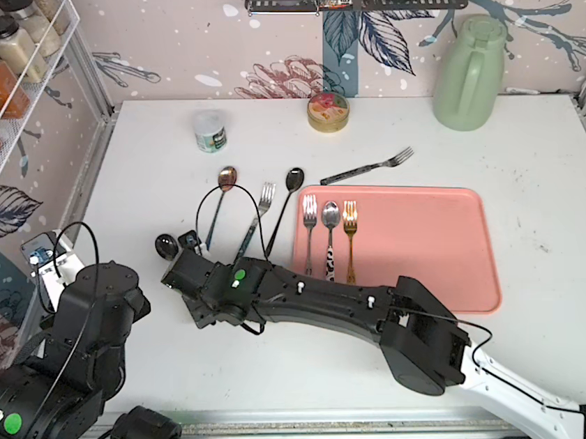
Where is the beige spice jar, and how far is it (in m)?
(10, 45), 0.768 m
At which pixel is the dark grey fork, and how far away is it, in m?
(398, 159), 1.123 m
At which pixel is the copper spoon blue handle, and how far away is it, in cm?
(227, 178), 108.2 cm
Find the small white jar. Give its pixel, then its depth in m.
(209, 126), 1.111 m
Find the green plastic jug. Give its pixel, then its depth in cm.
(466, 89), 102.8 cm
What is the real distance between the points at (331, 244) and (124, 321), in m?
0.545
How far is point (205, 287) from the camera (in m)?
0.710
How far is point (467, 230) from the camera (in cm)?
101.3
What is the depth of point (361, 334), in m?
0.600
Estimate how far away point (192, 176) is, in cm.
110.2
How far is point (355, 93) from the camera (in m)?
1.259
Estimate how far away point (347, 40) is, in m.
1.178
